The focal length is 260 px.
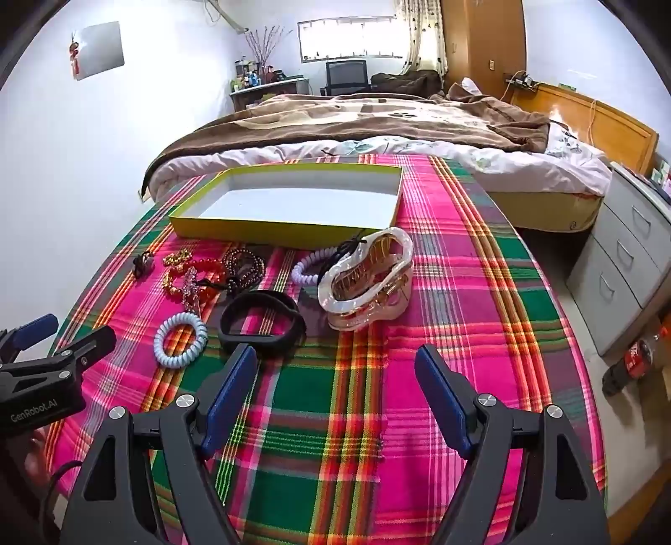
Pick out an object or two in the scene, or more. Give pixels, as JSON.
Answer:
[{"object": "black band", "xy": [262, 329]}, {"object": "lilac coil tie", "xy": [310, 268]}]

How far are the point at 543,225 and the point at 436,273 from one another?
32.21 inches

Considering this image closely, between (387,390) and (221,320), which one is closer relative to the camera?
(387,390)

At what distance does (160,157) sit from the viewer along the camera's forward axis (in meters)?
0.711

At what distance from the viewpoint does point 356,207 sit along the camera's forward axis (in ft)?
0.978

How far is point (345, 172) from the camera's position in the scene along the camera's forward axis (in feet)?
1.082

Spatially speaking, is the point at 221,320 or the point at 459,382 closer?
the point at 459,382

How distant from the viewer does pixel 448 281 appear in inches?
8.13

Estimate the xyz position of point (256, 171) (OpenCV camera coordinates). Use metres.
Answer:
(-0.122, -0.173, 0.366)

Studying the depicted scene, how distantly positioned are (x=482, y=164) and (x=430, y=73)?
2.147 m

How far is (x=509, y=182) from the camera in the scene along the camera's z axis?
0.608 meters

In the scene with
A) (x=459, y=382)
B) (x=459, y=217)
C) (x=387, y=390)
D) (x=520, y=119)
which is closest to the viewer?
(x=459, y=382)

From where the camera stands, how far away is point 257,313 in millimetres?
201

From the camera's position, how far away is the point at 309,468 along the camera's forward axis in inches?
4.60

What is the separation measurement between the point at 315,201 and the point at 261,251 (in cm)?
10.6

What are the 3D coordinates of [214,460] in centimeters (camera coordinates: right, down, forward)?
(-7.5, 11.2, 11.9)

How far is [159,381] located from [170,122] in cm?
201.9

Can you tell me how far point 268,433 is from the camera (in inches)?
5.24
